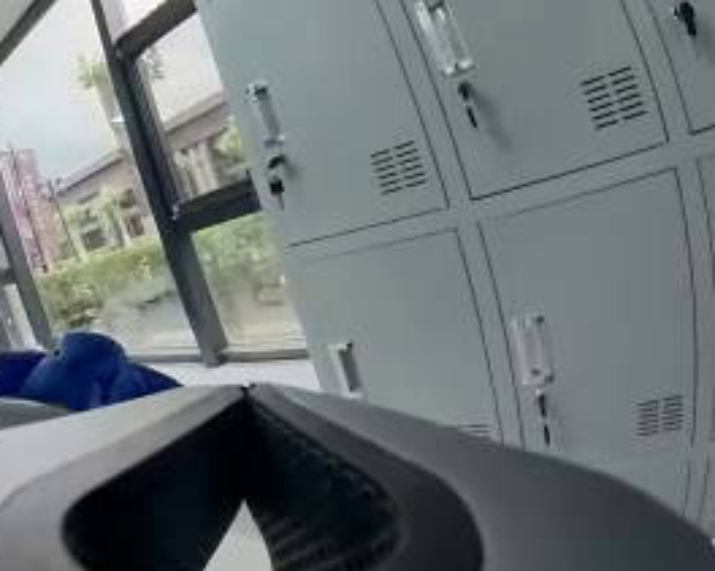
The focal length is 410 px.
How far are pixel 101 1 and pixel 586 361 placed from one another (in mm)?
2135

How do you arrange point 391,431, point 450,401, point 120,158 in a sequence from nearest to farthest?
point 391,431
point 450,401
point 120,158

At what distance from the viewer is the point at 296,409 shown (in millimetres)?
100

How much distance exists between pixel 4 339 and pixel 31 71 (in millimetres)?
2563

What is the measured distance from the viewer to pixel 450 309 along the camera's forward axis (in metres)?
0.61

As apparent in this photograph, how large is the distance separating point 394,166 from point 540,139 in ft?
0.64

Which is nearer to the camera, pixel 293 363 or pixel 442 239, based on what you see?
pixel 442 239

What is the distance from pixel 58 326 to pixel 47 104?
161.9cm

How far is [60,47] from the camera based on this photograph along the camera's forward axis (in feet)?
5.27

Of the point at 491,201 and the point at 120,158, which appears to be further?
the point at 120,158

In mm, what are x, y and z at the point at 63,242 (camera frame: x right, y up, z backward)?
(-1832, 203, -2149)

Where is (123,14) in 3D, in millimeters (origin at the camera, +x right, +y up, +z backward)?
(-1045, 1240, -1401)

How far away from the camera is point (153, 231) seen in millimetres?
1835

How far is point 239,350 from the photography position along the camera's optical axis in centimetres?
188.1

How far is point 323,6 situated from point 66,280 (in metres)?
2.61

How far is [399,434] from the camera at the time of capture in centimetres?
9.2

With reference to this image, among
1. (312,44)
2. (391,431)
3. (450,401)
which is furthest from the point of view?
(450,401)

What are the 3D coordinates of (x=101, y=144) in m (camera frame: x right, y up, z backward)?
(-1.316, 0.701, -1.754)

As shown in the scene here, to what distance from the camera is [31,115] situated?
1875mm

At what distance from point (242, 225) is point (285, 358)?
61.0cm

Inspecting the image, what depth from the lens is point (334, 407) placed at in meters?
0.10

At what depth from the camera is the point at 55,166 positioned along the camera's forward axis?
1.95 metres

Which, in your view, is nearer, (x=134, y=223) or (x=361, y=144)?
(x=361, y=144)
